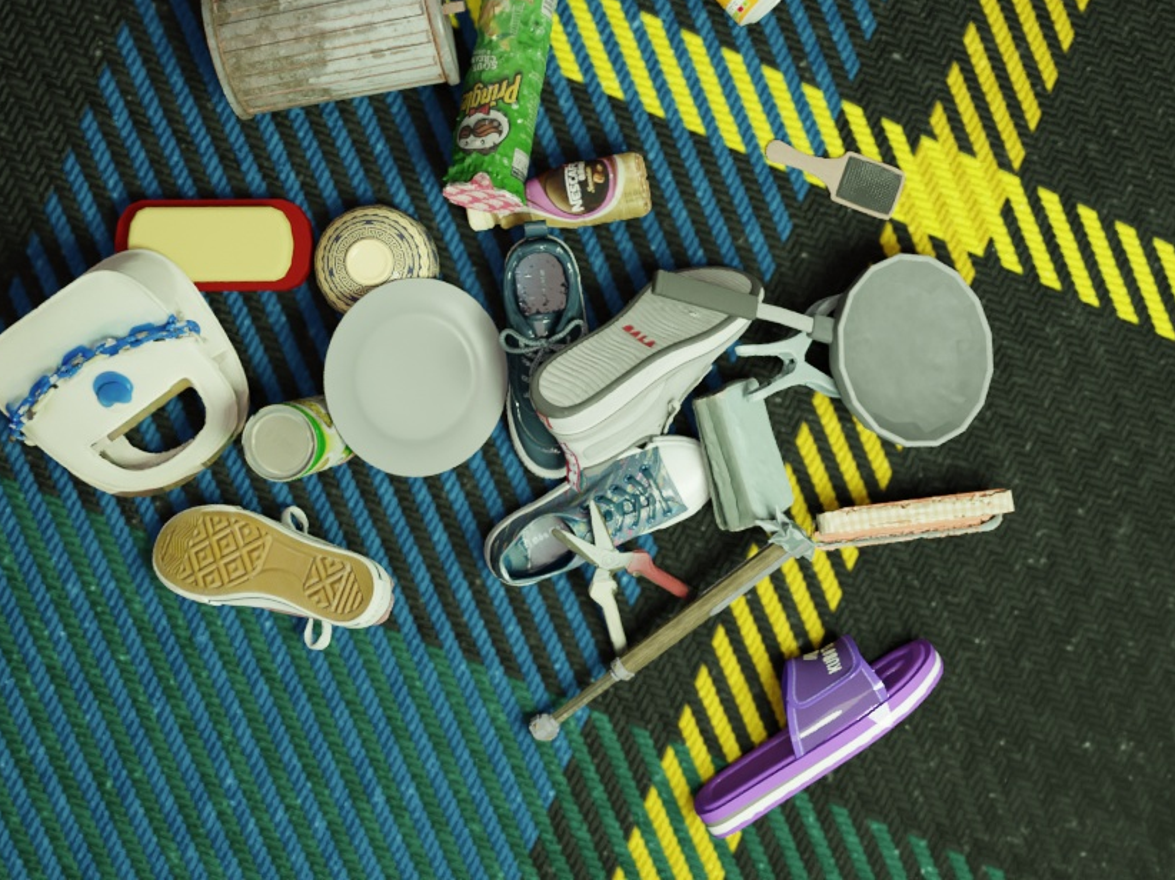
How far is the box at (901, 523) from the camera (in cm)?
122.8
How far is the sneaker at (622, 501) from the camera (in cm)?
119.9
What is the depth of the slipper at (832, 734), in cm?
120.8
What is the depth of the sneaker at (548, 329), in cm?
118.7
